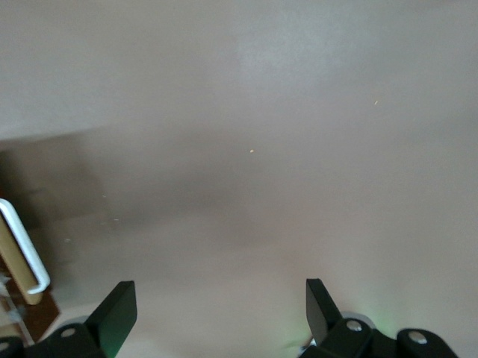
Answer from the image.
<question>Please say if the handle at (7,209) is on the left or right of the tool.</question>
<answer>Left</answer>
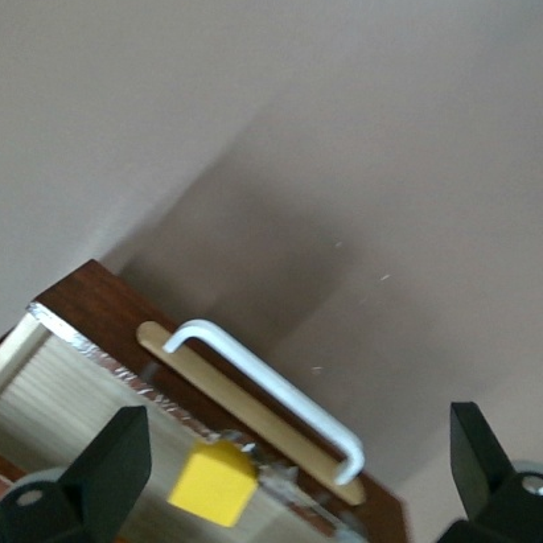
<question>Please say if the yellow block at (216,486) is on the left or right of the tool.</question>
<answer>Left</answer>
